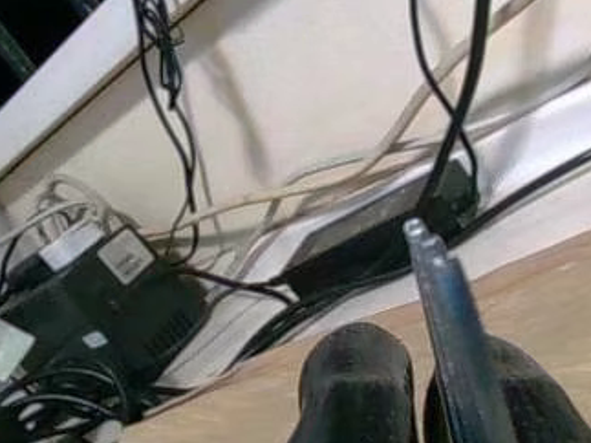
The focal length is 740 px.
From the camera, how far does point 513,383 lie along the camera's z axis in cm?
7.2

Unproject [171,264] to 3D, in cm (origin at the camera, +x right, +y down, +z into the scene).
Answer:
(-10.5, 3.7, 63.3)

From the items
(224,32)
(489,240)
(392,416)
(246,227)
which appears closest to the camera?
(392,416)

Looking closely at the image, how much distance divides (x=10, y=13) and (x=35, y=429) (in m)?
0.365

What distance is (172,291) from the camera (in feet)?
2.042

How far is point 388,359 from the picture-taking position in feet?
0.281

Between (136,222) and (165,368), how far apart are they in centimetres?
14.8

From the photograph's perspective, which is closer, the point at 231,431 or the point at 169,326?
the point at 231,431

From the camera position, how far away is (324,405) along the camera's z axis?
74 millimetres

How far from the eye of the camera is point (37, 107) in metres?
0.625

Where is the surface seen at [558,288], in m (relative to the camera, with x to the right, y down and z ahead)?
(0.113, 0.028, 0.304)

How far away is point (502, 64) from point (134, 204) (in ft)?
1.153

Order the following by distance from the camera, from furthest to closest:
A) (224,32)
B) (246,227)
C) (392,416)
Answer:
(246,227), (224,32), (392,416)

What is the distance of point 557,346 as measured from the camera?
0.887 ft

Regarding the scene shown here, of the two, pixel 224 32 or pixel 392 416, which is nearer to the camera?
pixel 392 416

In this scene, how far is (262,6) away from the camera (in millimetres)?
485

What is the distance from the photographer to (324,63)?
1.571 ft

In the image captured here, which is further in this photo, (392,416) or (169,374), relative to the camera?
(169,374)

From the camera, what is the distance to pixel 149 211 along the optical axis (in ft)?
2.116

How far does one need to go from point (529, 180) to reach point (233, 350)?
23.3 cm

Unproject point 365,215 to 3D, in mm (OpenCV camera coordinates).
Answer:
(47, -4, 488)

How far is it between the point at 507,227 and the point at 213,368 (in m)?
0.230

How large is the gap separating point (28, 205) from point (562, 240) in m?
0.572
